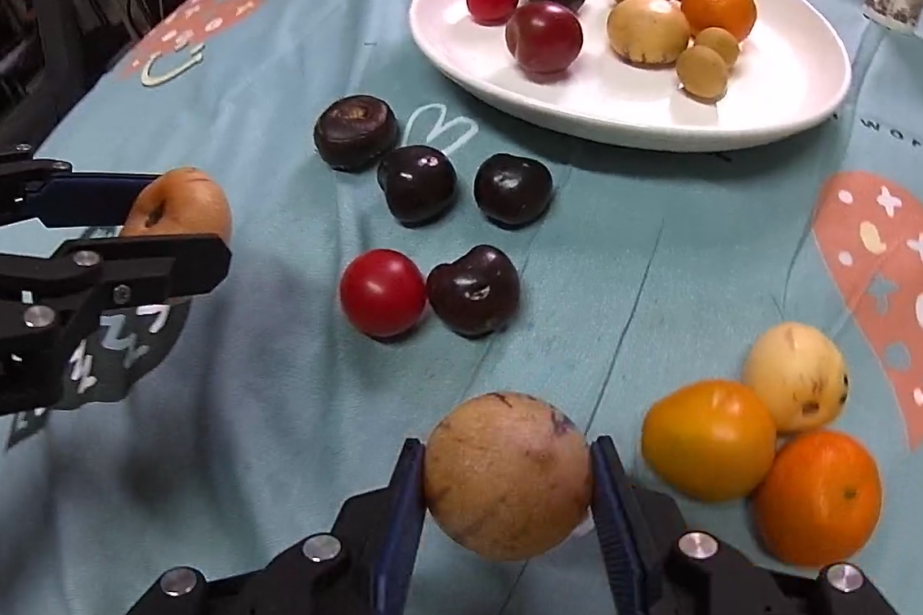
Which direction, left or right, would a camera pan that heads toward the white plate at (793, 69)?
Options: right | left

right

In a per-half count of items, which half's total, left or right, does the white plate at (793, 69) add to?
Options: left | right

right

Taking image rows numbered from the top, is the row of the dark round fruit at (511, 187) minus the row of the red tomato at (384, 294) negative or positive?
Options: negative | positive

negative

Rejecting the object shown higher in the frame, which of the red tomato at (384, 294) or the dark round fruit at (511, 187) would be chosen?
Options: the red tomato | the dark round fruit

the red tomato

